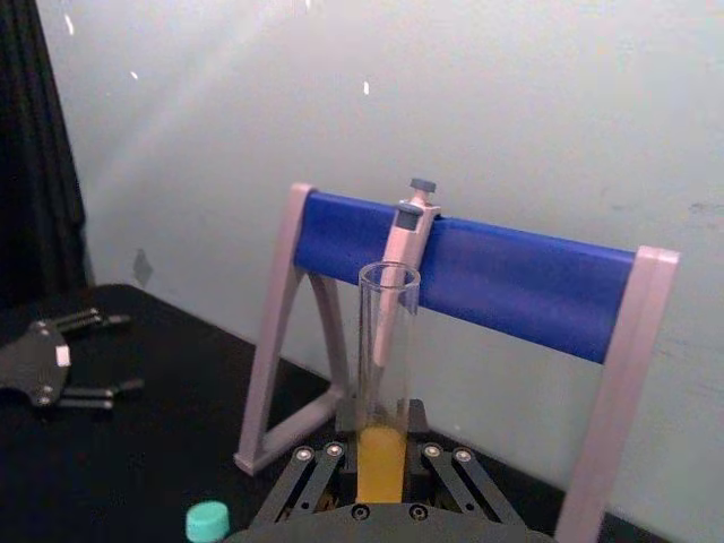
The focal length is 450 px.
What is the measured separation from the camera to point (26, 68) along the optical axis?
79.4cm

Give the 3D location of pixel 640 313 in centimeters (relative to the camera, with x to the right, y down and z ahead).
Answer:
(15.7, 2.3, 24.6)

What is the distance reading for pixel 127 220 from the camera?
80.3 cm

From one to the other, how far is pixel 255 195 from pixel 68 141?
51.1 cm

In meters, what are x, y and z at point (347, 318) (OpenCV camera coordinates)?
(-0.014, 0.058, 0.554)

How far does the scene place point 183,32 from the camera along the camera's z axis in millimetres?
598

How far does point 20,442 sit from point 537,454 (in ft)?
1.703

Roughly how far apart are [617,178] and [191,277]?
0.621 m

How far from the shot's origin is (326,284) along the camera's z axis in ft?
1.475

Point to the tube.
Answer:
(385,372)

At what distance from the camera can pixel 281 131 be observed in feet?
1.772

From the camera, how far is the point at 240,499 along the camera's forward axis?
15.79 inches

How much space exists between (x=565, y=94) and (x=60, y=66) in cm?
86.6

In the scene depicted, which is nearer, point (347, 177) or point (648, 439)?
point (648, 439)

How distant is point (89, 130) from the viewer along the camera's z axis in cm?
79.8

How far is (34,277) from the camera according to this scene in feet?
2.889

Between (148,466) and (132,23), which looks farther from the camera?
(132,23)

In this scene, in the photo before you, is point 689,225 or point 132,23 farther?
point 132,23
